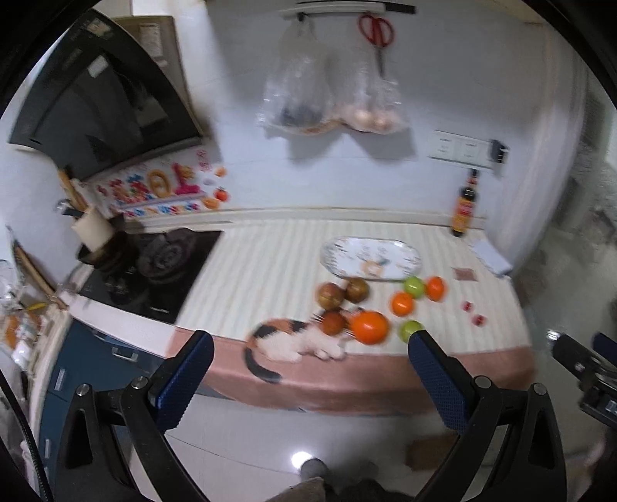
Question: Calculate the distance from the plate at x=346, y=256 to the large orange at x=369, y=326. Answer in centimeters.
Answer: 26.4

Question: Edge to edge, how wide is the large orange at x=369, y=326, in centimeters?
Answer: 7.7

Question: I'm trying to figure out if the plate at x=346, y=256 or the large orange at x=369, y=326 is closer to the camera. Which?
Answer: large orange

